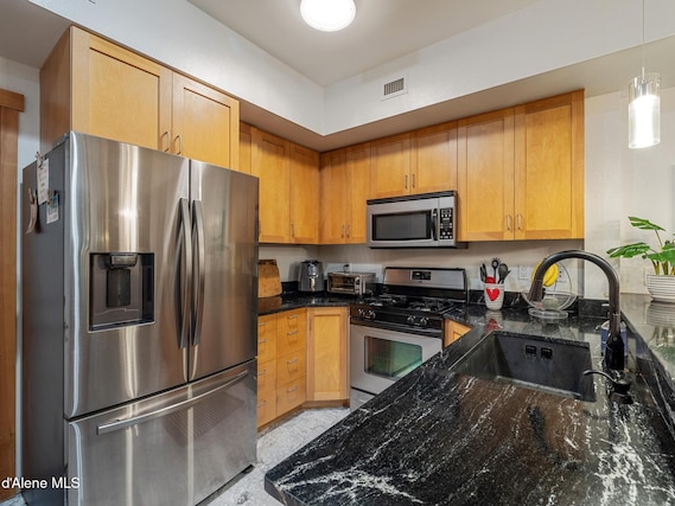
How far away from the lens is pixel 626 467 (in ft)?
1.99

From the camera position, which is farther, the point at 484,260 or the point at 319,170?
the point at 319,170

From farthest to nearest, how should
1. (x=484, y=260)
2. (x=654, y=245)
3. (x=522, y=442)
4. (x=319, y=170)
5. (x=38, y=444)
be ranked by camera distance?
(x=319, y=170) > (x=484, y=260) > (x=654, y=245) > (x=38, y=444) > (x=522, y=442)

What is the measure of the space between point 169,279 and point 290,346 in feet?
4.19

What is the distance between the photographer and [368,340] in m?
2.64

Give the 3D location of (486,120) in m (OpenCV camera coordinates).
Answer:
(1.06, -0.94, 2.37)

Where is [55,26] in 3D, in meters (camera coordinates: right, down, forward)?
(-1.27, -1.02, 1.49)

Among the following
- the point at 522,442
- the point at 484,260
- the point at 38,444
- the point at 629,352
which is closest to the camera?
the point at 522,442

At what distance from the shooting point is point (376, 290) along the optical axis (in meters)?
3.17

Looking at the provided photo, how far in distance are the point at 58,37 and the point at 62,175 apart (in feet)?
2.57

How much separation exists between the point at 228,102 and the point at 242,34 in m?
0.45

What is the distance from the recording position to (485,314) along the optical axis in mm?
2205

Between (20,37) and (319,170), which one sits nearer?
(20,37)

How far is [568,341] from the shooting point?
149cm

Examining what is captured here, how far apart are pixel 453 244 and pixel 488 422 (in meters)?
1.80

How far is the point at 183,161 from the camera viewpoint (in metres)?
1.61

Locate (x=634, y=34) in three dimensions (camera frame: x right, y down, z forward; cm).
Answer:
(145, -106, 162)

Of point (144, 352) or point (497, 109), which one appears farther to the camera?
point (497, 109)

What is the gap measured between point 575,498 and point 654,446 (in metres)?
0.31

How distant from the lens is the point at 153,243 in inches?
59.0

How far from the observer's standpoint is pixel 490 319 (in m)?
2.03

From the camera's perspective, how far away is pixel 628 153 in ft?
6.80

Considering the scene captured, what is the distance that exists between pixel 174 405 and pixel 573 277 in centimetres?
254
